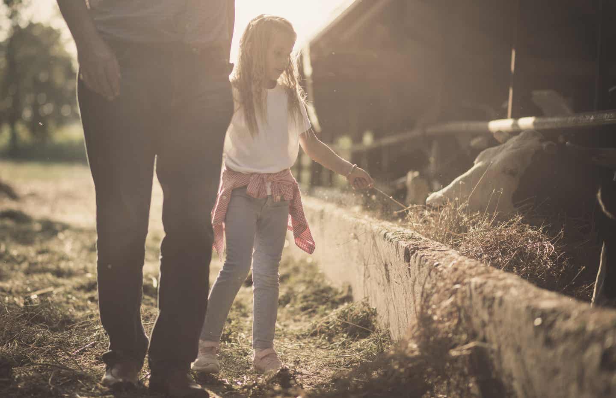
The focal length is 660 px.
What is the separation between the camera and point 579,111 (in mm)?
6102

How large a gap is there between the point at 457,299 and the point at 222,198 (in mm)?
1294

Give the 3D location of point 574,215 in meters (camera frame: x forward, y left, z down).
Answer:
(3.62, -1.47, 0.09)

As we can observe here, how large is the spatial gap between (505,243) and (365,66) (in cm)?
378

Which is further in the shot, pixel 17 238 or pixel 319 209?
pixel 17 238

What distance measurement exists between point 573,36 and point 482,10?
914mm

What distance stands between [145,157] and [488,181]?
6.78 feet

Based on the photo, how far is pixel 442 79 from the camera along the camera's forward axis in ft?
19.7

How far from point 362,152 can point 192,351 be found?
20.9 ft

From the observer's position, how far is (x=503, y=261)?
120 inches

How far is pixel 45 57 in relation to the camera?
4475 cm

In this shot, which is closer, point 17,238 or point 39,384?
point 39,384

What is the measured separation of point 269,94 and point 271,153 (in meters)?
0.31

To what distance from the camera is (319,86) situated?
6945mm

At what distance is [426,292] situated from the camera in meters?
2.56

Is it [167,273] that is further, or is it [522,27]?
[522,27]

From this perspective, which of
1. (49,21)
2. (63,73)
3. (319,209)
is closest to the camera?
(319,209)

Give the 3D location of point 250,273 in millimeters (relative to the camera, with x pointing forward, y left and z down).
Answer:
(5859, 510, 670)

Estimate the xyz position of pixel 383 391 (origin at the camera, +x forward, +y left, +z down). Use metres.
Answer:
(2.33, -0.27, 0.68)

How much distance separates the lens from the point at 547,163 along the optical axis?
3742mm

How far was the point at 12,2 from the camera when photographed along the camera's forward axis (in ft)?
88.2

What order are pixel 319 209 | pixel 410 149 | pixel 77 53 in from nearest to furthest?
pixel 77 53
pixel 319 209
pixel 410 149

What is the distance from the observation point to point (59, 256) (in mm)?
6105
